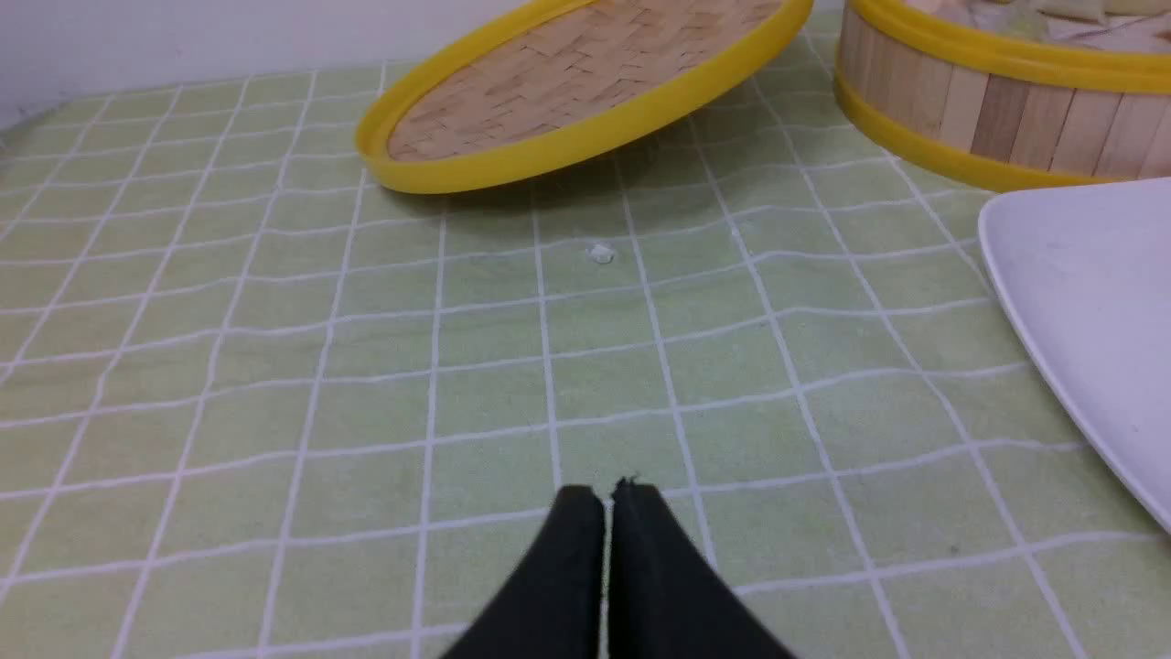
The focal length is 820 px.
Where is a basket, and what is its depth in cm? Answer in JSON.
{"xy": [1010, 113], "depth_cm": 38.3}
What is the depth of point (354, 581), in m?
0.27
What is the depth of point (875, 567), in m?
0.26
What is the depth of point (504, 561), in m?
0.27
